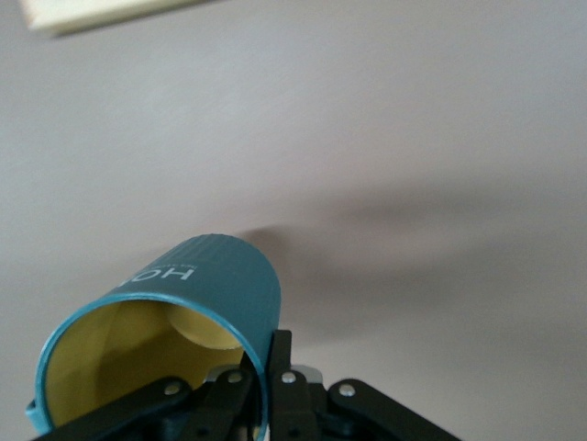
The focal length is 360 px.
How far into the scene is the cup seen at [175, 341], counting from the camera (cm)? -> ~20.1 centimetres
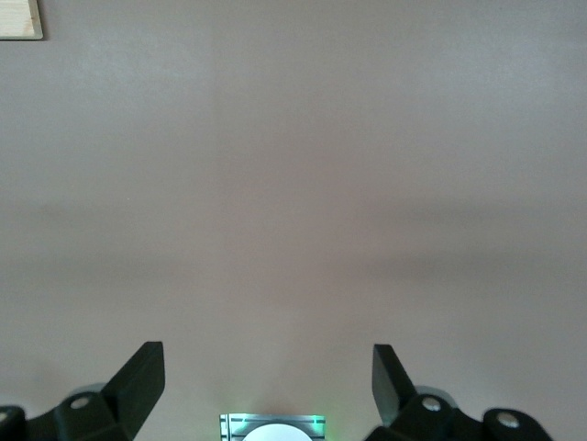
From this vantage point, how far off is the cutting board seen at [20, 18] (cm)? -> ~47.1 centimetres
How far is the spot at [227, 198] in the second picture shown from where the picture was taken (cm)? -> ~54.3 centimetres
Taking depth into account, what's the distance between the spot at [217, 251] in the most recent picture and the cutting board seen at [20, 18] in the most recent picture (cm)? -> ~41.1 centimetres
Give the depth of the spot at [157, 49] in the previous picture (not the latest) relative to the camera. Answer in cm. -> ~25.0 centimetres
